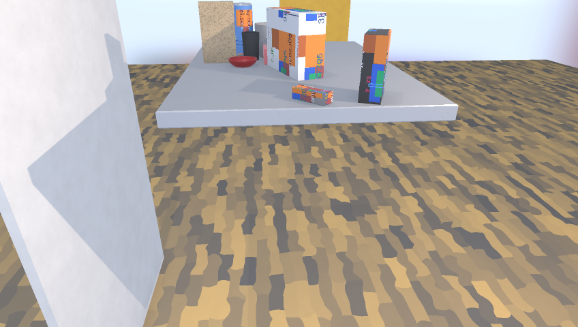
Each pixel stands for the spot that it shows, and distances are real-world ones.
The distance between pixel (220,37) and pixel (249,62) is 0.108 meters.
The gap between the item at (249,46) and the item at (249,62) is 0.023 meters.
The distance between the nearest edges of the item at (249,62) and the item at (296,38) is 0.025 meters.
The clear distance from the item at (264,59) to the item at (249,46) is 0.011 meters.
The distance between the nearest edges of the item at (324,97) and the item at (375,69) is 0.045 meters.
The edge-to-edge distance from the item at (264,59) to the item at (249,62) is 0.018 meters.
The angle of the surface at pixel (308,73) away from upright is 0 degrees.
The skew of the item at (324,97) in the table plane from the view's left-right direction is 37 degrees.
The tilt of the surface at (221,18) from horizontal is 90 degrees.
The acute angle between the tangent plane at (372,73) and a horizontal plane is 90 degrees.
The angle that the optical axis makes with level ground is 27 degrees.
